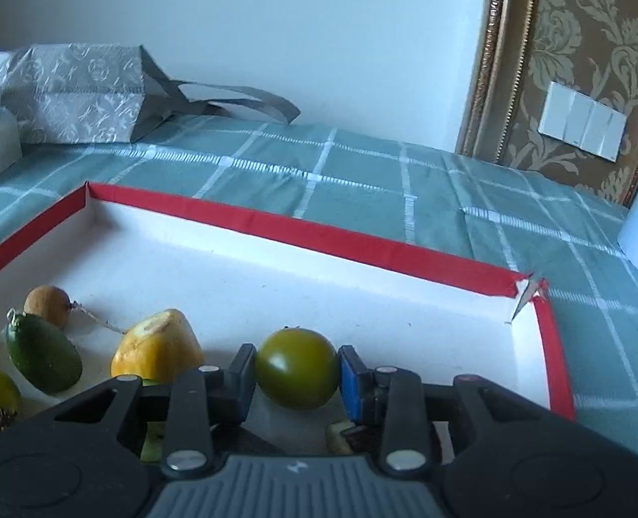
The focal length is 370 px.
The depth of the spot at pixel (19,344) is 11.7 cm.
Measured from the camera, the spot at pixel (205,156) is 36.8 cm away.
The spot at pixel (557,37) is farther from the camera than the spot at pixel (19,300) by 23.9 cm.
As the crow flies, the spot at pixel (99,278) to the spot at pixel (205,156) is 20.3 cm.
The spot at pixel (557,37) and the spot at pixel (113,338) sit about 65.7 cm from each other.
Of the spot at pixel (187,356) and the spot at pixel (113,338), nearest the camera position is the spot at pixel (187,356).
The spot at pixel (99,278) has a depth from the camera of 20.4 cm.
